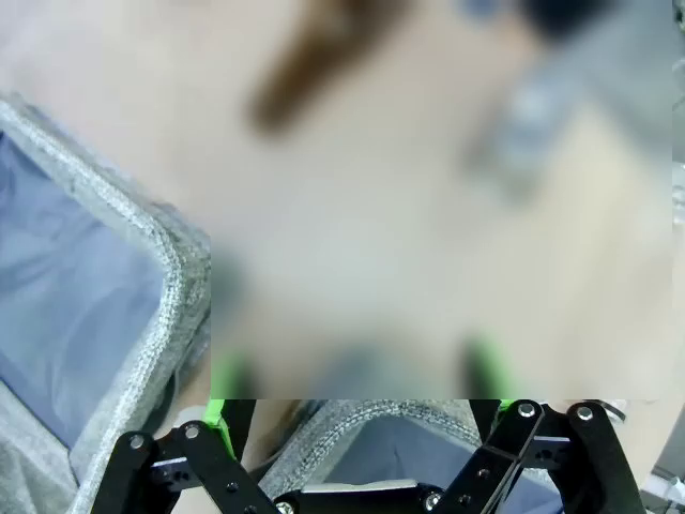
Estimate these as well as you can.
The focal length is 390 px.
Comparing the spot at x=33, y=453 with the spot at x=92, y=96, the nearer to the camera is the spot at x=33, y=453.
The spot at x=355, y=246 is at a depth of 25.6 cm.
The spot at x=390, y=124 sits 26.8 cm from the camera.
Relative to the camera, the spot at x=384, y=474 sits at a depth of 23.5 cm.
